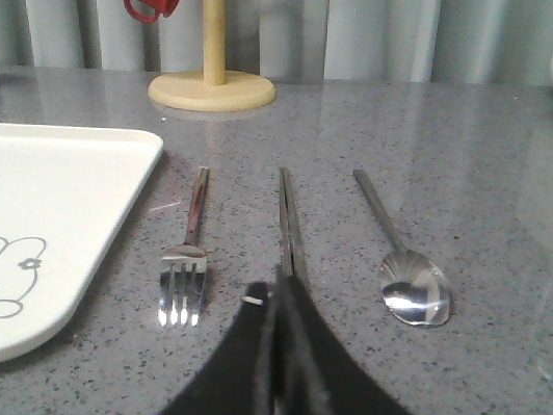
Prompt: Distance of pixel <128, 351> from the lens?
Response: 231 millimeters.

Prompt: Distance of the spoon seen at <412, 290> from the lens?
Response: 273 millimeters.

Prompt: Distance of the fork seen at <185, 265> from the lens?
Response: 275 millimeters.

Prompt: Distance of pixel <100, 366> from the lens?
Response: 222 millimeters.

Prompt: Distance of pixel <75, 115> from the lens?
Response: 514 millimeters.

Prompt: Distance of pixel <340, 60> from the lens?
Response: 684 millimeters.

